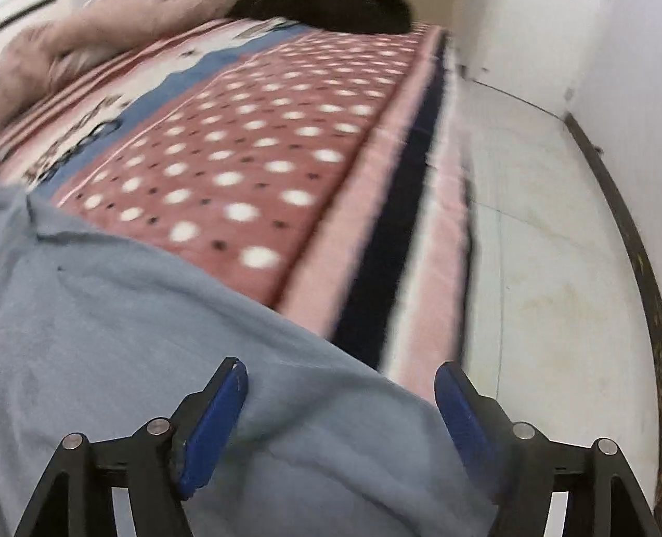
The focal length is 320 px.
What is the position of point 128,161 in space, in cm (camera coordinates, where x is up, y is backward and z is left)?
(10.8, -25.8, 20.0)

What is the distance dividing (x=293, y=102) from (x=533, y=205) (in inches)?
45.96

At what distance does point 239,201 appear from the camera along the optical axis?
0.712 feet

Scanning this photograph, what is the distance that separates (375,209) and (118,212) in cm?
20.0

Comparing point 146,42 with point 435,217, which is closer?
point 435,217

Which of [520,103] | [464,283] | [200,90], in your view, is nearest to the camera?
[464,283]

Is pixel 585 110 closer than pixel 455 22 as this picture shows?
No

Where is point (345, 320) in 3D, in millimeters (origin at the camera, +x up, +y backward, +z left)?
(-28, -172, -8)

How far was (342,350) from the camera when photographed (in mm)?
149

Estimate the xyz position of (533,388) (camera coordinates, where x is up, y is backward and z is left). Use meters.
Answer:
(-0.304, -0.663, -0.520)

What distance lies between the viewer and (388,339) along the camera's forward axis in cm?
17.0

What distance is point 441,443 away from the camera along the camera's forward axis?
0.399 ft

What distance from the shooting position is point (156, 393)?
132 mm

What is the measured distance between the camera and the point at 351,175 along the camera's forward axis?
0.244 metres

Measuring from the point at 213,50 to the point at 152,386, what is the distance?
641 mm

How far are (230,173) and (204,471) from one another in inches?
8.64

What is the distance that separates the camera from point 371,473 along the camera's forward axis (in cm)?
11.8

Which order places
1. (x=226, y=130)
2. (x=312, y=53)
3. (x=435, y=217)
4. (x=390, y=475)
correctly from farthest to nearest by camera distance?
(x=312, y=53) > (x=226, y=130) > (x=435, y=217) > (x=390, y=475)

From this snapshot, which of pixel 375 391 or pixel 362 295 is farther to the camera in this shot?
pixel 362 295

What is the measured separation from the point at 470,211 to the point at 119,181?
314 mm

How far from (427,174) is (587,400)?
86.4 centimetres

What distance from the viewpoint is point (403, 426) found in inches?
5.00

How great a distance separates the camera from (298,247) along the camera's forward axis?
196 millimetres
